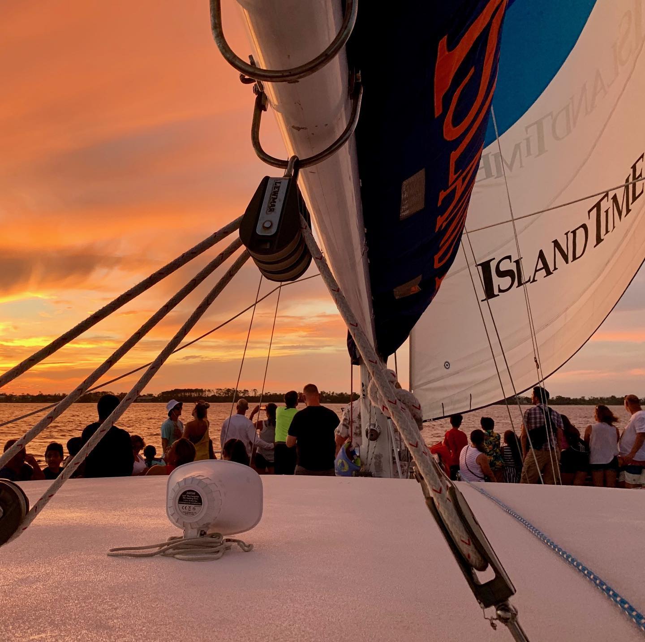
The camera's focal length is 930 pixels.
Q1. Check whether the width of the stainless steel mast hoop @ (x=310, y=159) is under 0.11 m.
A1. No.

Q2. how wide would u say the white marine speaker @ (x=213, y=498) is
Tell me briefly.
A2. Probably around 0.19 m.

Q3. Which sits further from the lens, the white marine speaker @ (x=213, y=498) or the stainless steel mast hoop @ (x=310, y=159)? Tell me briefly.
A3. The white marine speaker is the farther one.

